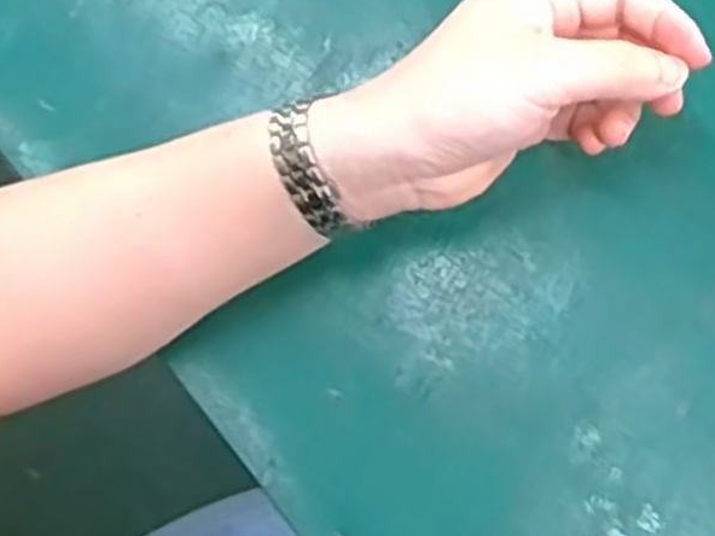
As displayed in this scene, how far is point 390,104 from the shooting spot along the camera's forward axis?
31.5 centimetres

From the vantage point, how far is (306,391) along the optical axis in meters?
0.39

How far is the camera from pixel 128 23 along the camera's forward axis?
43.4 centimetres

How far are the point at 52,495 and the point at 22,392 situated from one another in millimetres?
854

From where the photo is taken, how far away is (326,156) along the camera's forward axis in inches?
12.76

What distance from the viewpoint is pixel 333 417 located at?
15.41 inches

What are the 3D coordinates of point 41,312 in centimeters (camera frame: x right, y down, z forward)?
(-11.0, 1.3, 36.1)

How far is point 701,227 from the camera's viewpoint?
38.0cm

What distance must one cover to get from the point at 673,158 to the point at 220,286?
19.5cm

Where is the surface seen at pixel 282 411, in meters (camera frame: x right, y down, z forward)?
(-0.028, 0.055, 0.393)

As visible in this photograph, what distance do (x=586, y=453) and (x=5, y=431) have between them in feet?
3.12

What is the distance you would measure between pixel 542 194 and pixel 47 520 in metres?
0.95

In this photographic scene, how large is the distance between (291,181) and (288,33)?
0.12 metres

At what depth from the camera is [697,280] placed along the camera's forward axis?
0.38 meters

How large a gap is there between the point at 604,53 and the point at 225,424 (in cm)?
21.2

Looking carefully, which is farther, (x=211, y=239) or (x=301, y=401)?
(x=301, y=401)

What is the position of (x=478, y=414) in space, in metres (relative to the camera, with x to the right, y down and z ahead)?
(0.051, 0.058, 0.385)

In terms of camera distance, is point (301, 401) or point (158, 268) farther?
point (301, 401)

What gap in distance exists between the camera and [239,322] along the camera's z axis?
0.40m

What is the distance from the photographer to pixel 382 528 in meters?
0.38

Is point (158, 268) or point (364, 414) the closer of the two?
point (158, 268)
